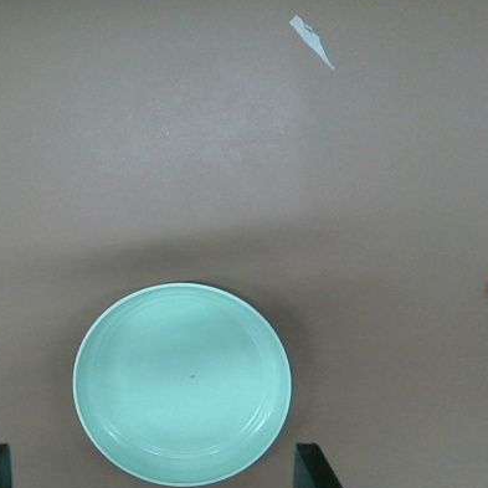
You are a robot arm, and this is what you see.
**Question:** Determine how far the end effector tips are from the green plate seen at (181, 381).
**Answer:** 29.4cm.

